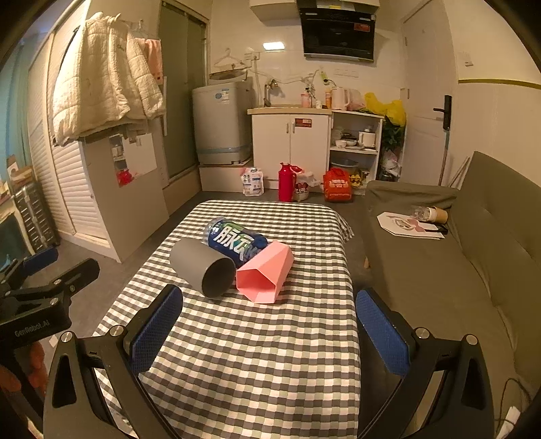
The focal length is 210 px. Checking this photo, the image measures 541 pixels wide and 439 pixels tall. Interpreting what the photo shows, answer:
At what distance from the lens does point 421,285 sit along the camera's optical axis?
537 mm

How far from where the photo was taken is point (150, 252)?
1.210m

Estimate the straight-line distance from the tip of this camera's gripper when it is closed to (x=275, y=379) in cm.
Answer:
15.8

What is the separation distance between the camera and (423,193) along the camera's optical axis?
0.869m

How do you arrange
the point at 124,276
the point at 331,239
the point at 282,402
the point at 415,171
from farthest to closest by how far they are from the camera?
the point at 415,171 > the point at 124,276 > the point at 331,239 > the point at 282,402

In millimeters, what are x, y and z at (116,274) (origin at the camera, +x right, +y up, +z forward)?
(-956, -294, 1014)

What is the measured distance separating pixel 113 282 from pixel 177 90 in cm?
163.5

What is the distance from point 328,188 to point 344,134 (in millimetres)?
630

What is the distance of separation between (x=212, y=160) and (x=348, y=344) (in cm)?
198.6

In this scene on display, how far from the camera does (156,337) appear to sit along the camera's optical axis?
0.072 metres

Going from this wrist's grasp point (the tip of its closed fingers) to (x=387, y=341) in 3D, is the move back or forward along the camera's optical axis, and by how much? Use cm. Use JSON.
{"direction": "back", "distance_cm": 6.1}

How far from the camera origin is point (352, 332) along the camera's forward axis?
0.245 meters

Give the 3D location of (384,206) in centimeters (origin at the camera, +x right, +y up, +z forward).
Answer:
(57.5, 10.3, 94.2)

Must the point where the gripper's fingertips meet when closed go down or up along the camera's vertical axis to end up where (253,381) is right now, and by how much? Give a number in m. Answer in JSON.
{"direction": "down", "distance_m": 0.145}

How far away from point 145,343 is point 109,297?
121.3 cm

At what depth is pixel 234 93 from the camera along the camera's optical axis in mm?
1531

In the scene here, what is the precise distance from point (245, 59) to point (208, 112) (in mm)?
841

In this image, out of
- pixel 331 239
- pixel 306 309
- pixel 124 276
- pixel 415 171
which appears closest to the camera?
pixel 306 309

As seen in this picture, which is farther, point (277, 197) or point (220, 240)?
point (277, 197)

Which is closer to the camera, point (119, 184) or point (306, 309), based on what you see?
point (306, 309)

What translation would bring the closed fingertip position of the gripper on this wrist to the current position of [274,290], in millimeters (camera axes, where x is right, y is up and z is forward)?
(5, -58, 171)

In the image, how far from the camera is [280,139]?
177.3cm

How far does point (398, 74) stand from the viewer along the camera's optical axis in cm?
143.6

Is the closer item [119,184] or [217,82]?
[119,184]

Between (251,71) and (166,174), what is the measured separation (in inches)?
56.43

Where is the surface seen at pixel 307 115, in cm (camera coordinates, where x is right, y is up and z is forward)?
(32.4, 97.3, 161.5)

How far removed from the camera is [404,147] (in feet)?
5.533
